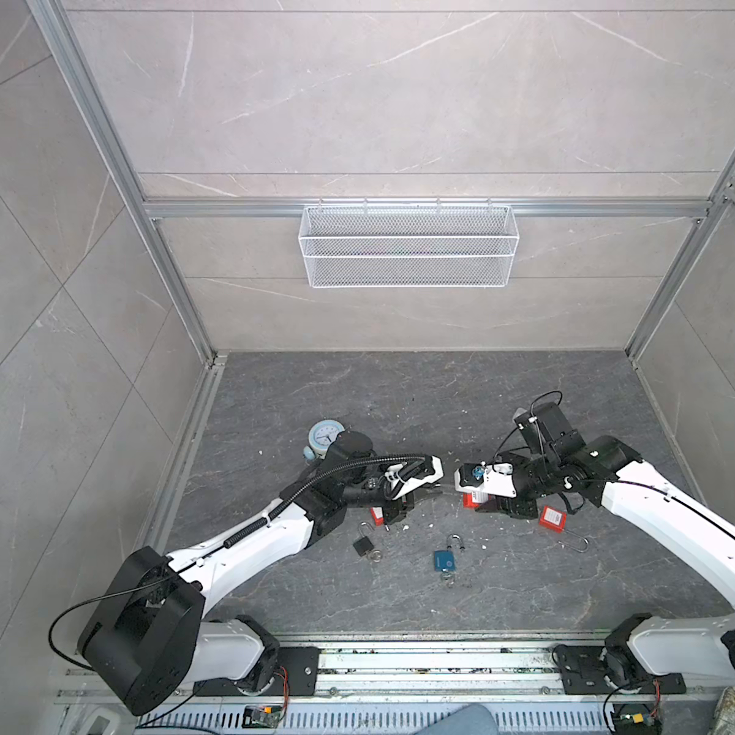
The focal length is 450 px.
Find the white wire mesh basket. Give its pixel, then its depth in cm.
(459, 245), 91.8 cm
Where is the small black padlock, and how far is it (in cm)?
(364, 545), 89.3 cm
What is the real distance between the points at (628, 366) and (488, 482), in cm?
76.7
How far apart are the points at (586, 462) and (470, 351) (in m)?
0.711
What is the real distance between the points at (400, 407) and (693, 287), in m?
0.745
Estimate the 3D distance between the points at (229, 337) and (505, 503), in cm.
89.1
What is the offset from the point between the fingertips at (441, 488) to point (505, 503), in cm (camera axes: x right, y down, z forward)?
9.4, 0.9, -7.1
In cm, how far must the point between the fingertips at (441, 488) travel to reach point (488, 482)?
12.9
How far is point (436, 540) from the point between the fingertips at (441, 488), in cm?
18.1
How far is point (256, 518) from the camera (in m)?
0.557
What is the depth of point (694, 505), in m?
0.494
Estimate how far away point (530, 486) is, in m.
0.670
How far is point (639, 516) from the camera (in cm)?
52.1
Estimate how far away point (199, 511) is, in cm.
93.9
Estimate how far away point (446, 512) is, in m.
0.939
